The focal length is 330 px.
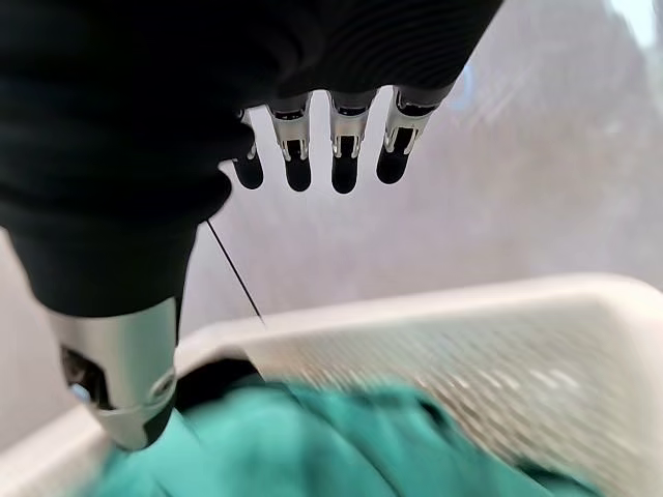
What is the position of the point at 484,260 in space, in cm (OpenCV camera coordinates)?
(19.4, -0.5, 37.8)

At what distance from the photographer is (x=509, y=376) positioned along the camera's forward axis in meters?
0.220

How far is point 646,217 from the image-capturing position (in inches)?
11.35

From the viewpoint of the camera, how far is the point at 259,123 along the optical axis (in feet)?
1.540

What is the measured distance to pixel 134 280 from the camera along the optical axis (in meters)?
0.061

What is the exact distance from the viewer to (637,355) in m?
0.173

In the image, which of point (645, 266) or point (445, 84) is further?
point (645, 266)

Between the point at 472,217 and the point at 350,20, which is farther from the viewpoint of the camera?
the point at 472,217

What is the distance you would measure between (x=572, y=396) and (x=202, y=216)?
23.8cm

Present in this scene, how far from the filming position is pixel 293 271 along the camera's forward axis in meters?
0.542

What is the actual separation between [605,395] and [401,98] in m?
0.200

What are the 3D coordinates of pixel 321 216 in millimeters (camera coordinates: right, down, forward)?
(9, -69, 474)

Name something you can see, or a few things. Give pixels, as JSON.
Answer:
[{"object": "teal garment", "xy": [310, 451]}]

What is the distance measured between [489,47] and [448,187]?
5.26 inches

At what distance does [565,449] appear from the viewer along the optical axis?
193mm

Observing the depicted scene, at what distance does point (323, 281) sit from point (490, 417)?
1.050 ft

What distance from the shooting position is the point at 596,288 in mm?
187

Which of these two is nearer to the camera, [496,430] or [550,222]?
[496,430]
